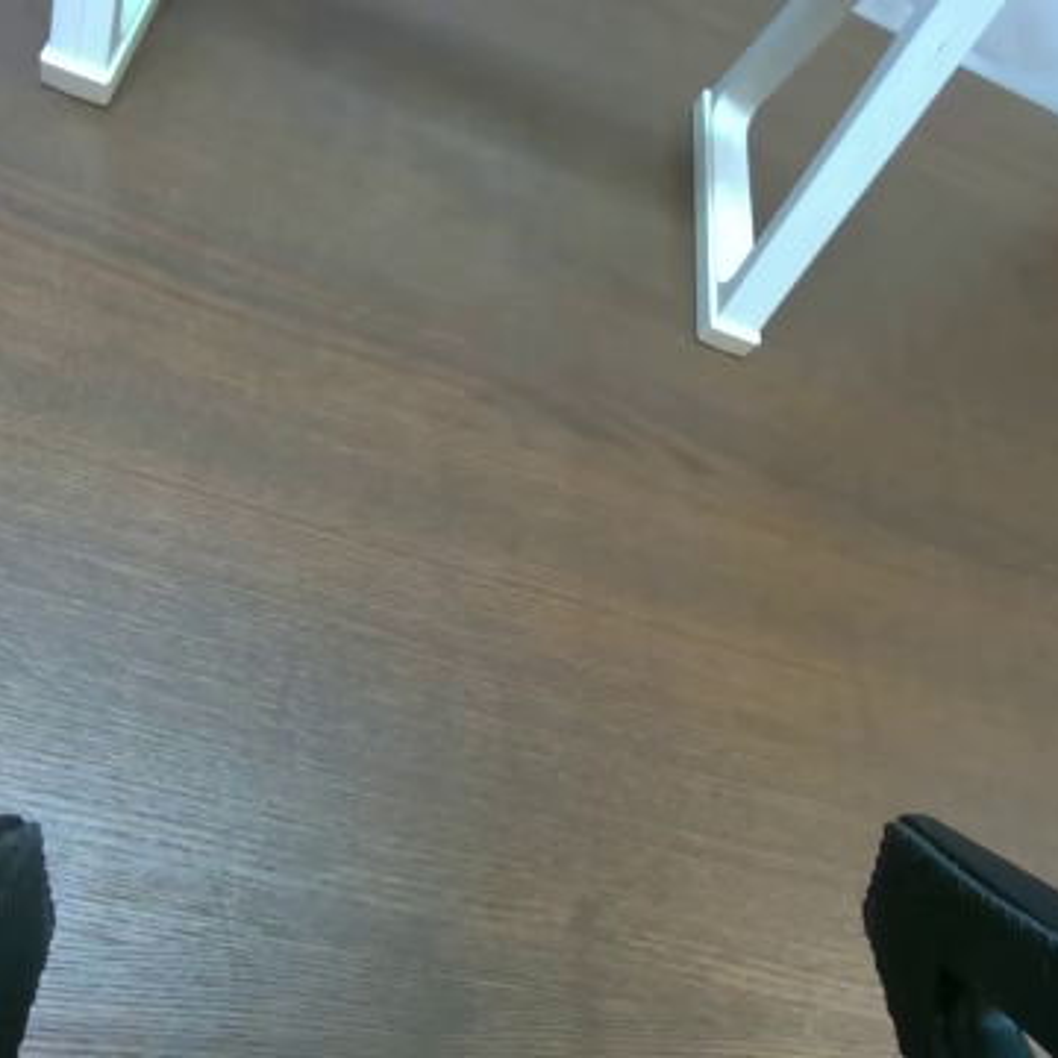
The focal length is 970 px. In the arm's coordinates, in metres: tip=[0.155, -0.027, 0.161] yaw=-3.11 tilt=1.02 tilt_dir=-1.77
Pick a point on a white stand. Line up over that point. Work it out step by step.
White stand: pixel (753, 263)
Where the gripper would land: (211, 951)
Gap right in the picture ≈ 0.183 m
Gap up in the picture ≈ 0.273 m
Picture right, in the arm's axes = (cos(yaw), sin(yaw)) = (cos(-3.11), sin(-3.11)) = (-1.000, -0.032)
Picture up, in the arm's axes = (-sin(yaw), cos(yaw)) = (0.032, -1.000)
Move = gap right · picture right + gap up · picture up = 0.183 · (-1.000, -0.032) + 0.273 · (0.032, -1.000) = (-0.174, -0.279) m
Target = tip + move = (0.155, -0.027) + (-0.174, -0.279) = (-0.019, -0.306) m
Distance to move = √((-0.174)² + (-0.279)²) = 0.329 m
Lined up already (within 0.02 m)? 0.329 ≥ 0.02, so no
